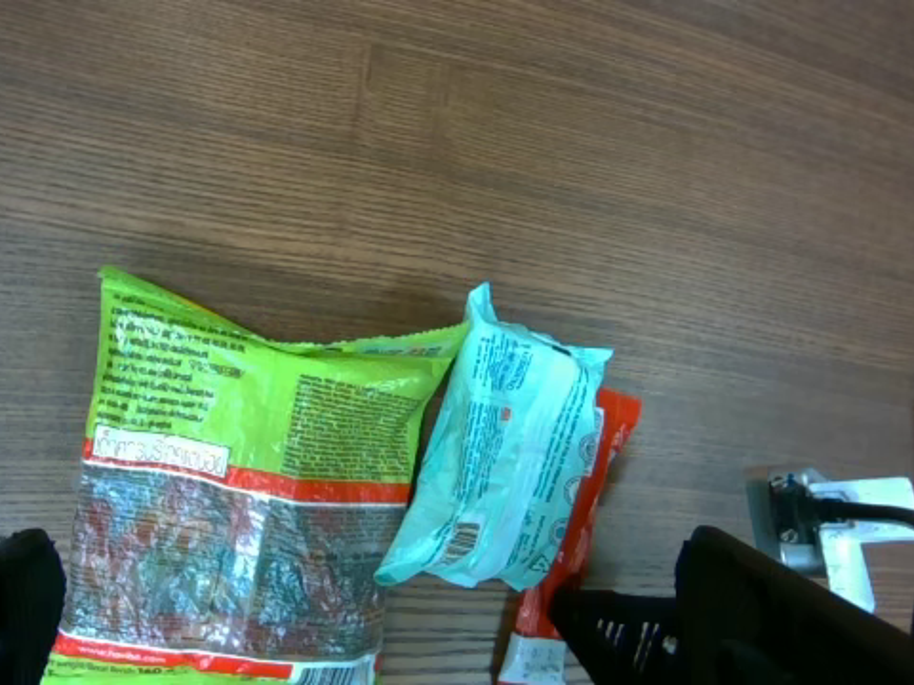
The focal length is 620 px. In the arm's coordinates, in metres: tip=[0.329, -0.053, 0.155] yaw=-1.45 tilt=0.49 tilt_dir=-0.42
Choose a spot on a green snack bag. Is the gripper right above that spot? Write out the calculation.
Green snack bag: pixel (250, 436)
Going straight down, the gripper lands at: (270, 421)
Gap right in the image ~ -0.008 m
Gap up in the image ~ -0.006 m
Image right, in the arm's axes = (cos(yaw), sin(yaw)) = (cos(-1.45), sin(-1.45)) = (0.121, -0.993)
Image up, in the arm's axes = (-sin(yaw), cos(yaw)) = (0.993, 0.121)
Move = gap right * image right + gap up * image up = -0.008 * (0.121, -0.993) + (-0.006) * (0.993, 0.121) = (-0.007, 0.007) m
New position = tip + move = (0.329, -0.053) + (-0.007, 0.007) = (0.322, -0.046) m
Length of the move = sqrt((-0.007)**2 + 0.007**2) = 0.010 m
Lined up (within 0.02 m)? 0.010 < 0.02, so yes
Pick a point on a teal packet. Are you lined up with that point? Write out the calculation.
Teal packet: pixel (516, 434)
Going straight down, the gripper lands at: (270, 421)
Gap right in the image ~ 0.100 m
Gap up in the image ~ -0.008 m
Image right, in the arm's axes = (cos(yaw), sin(yaw)) = (cos(-1.45), sin(-1.45)) = (0.121, -0.993)
Image up, in the arm's axes = (-sin(yaw), cos(yaw)) = (0.993, 0.121)
Move = gap right * image right + gap up * image up = 0.100 * (0.121, -0.993) + (-0.008) * (0.993, 0.121) = (0.004, -0.100) m
New position = tip + move = (0.329, -0.053) + (0.004, -0.100) = (0.333, -0.153) m
Length of the move = sqrt(0.004**2 + (-0.100)**2) = 0.100 m
Lined up (within 0.02 m)? 0.100 >= 0.02, so no
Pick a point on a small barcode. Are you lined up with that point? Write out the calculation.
Small barcode: pixel (461, 543)
Going straight down, the gripper lands at: (270, 421)
Gap right in the image ~ 0.074 m
Gap up in the image ~ -0.050 m
Image right, in the arm's axes = (cos(yaw), sin(yaw)) = (cos(-1.45), sin(-1.45)) = (0.121, -0.993)
Image up, in the arm's axes = (-sin(yaw), cos(yaw)) = (0.993, 0.121)
Move = gap right * image right + gap up * image up = 0.074 * (0.121, -0.993) + (-0.050) * (0.993, 0.121) = (-0.041, -0.080) m
New position = tip + move = (0.329, -0.053) + (-0.041, -0.080) = (0.288, -0.133) m
Length of the move = sqrt((-0.041)**2 + (-0.080)**2) = 0.090 m
Lined up (within 0.02 m)? 0.090 >= 0.02, so no
